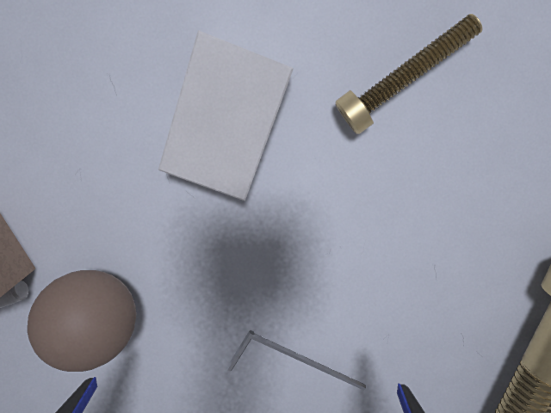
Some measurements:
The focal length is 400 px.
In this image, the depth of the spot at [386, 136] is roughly 0.159 meters.
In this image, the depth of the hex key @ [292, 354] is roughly 0.189 meters.
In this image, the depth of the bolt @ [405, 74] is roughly 0.141 meters.
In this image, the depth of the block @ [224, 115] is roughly 0.139 meters.
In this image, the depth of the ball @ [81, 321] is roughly 0.145 meters.
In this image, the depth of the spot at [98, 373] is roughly 0.196 meters.
